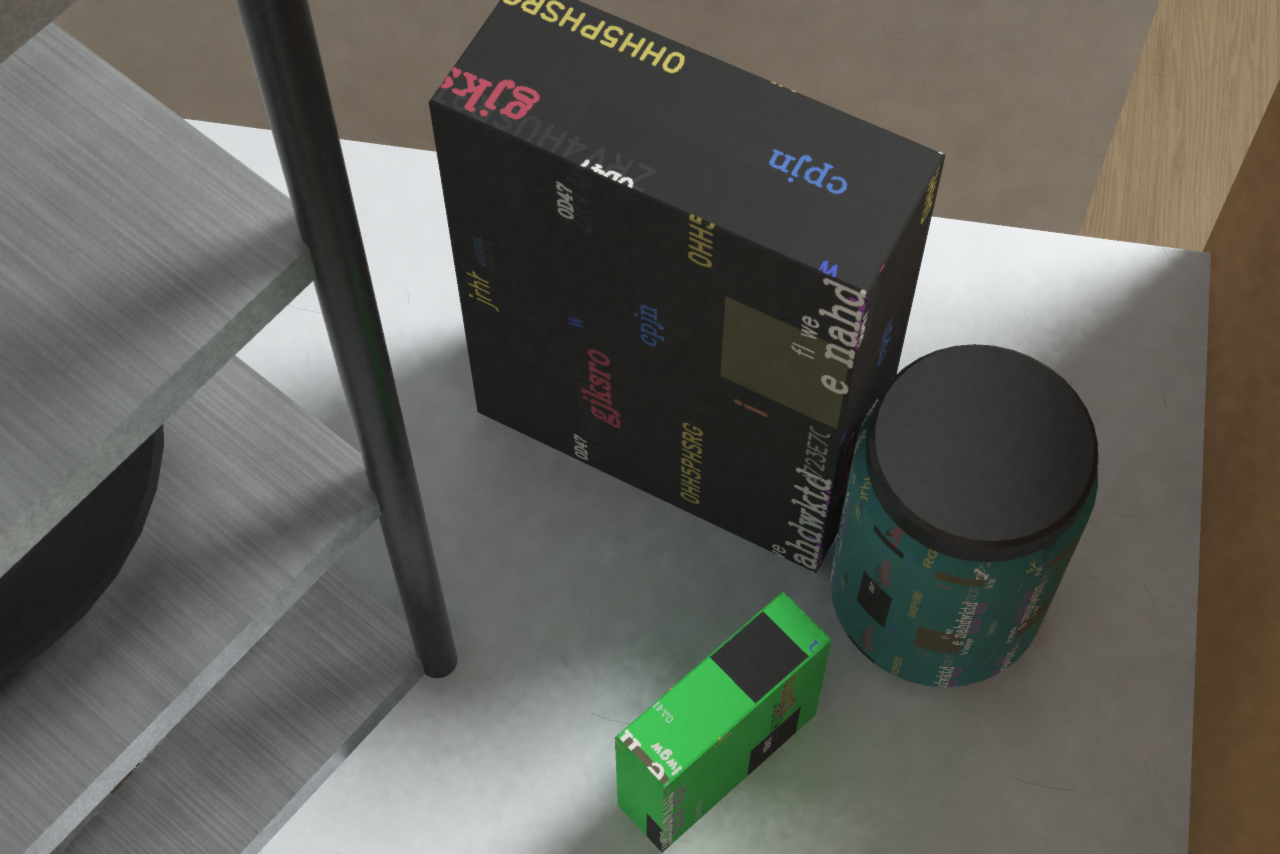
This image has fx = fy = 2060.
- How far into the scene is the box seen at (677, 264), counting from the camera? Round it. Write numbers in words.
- sixty-seven centimetres
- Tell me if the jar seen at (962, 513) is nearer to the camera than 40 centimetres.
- no
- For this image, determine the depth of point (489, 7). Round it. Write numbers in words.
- one hundred thirty-eight centimetres
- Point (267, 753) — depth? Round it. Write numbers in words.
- seventy-seven centimetres
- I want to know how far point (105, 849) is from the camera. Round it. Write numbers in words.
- seventy-five centimetres
